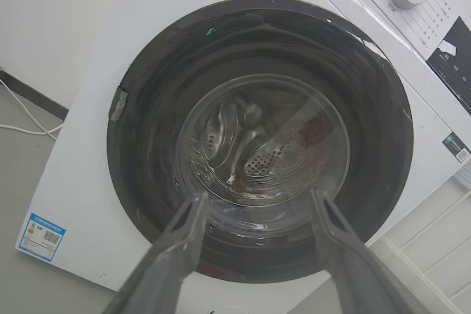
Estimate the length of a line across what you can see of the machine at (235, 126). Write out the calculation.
Physical size: about 63.3 cm
Edges: (88, 66), (420, 202)
Size in pixels = sqrt((420 - 88)^2 + (202 - 66)^2) = 359 px
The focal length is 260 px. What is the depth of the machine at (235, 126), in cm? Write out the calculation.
Depth = focal length * physical size / size in pixels = 260 * 63.3 / 359 = 45.8 cm
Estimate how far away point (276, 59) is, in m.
0.373
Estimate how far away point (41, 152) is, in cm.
80.1
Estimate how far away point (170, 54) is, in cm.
34.8
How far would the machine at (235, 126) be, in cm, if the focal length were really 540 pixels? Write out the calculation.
Depth = focal length * physical size / size in pixels = 540 * 63.3 / 359 = 95.2 cm
